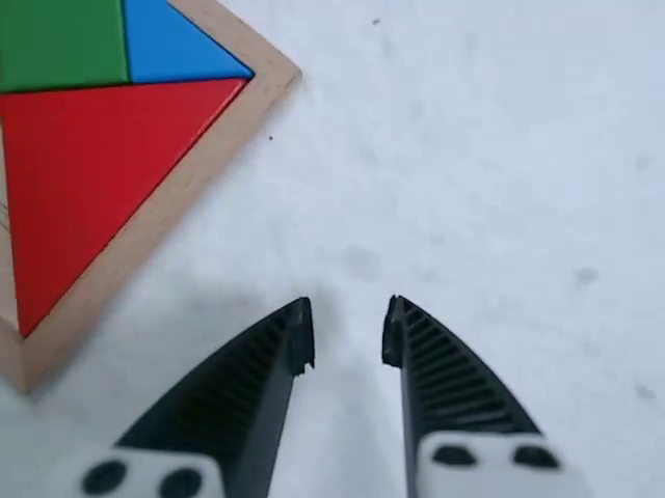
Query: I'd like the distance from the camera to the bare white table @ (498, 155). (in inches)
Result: Approximately 5.7 in.
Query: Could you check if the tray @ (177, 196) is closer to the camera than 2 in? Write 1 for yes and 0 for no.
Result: 0
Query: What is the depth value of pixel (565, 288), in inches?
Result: 5.8 in, roughly.
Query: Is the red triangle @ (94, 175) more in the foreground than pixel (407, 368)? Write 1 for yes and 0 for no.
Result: 0
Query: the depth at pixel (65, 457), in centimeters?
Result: That's 13.7 cm.
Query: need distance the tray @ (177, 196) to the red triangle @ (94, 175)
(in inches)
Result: Straight line: 0.9 in.
